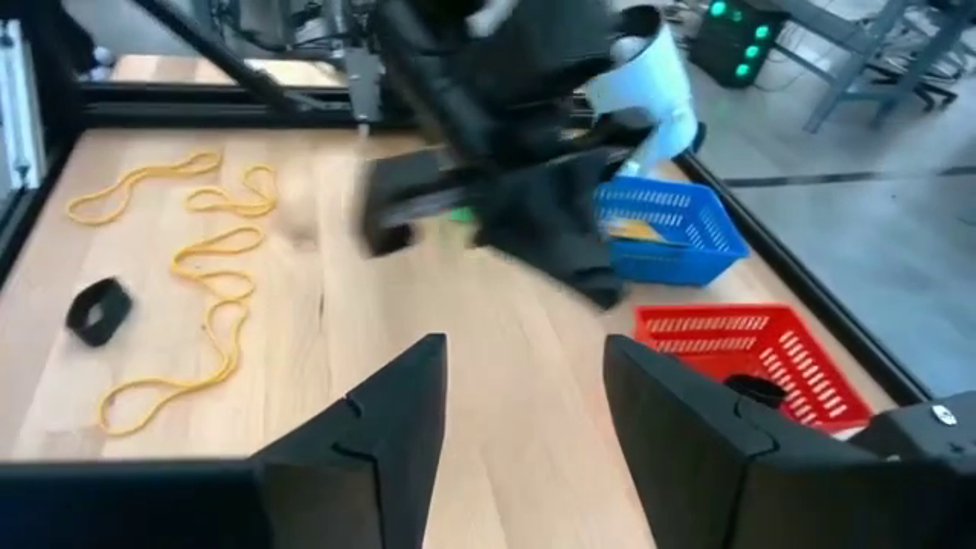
The lateral shift required before the jaws line up with the red basket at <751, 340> is 22.6 centimetres right.
The depth of the red basket is 44.2 centimetres.
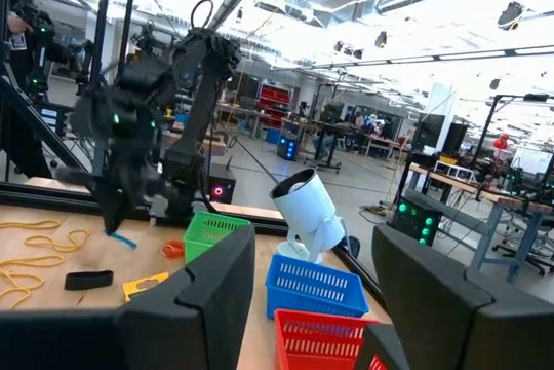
The lateral shift required before the jaws line up with the red basket at <319, 338> is 3.2 centimetres right.
The depth of the blue basket at <312, 297> is 49.8 centimetres.
